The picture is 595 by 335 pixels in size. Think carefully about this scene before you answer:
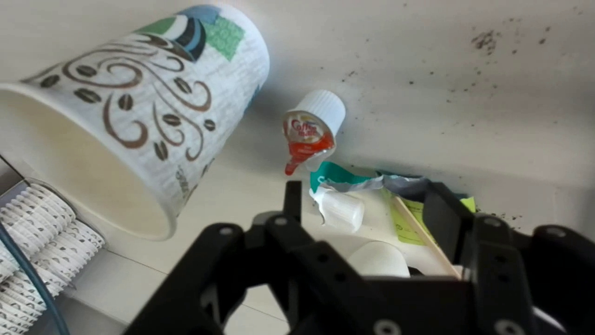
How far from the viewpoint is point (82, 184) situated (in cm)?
15.8

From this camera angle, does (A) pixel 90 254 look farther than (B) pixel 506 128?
Yes

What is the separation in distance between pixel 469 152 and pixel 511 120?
1.12 inches

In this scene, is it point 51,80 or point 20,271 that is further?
point 20,271

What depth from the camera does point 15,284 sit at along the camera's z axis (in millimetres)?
514

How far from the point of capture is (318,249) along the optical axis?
9.8 cm

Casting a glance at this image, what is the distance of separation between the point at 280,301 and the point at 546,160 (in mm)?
155

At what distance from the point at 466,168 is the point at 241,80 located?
137 millimetres

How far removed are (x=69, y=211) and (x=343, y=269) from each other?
60.7 centimetres

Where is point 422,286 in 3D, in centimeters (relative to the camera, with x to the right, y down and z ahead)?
(3.3, 3.2, 9.3)

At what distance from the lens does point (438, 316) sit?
82 millimetres

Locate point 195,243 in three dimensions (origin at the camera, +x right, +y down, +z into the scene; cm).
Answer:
(-3.3, 2.4, 10.8)

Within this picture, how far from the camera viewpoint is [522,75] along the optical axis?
153mm

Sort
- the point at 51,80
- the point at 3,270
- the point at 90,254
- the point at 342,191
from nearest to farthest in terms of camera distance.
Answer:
the point at 51,80, the point at 342,191, the point at 3,270, the point at 90,254

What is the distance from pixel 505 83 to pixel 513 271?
0.103 m

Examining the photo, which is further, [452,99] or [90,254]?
[90,254]

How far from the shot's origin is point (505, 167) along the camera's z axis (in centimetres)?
18.8

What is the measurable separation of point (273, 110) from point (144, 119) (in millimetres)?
115

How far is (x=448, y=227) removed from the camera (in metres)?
0.139

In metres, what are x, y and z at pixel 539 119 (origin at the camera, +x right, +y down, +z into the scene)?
(0.114, -0.023, 0.163)

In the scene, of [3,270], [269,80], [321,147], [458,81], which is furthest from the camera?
[3,270]

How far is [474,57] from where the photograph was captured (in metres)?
0.156

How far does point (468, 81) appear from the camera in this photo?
164mm
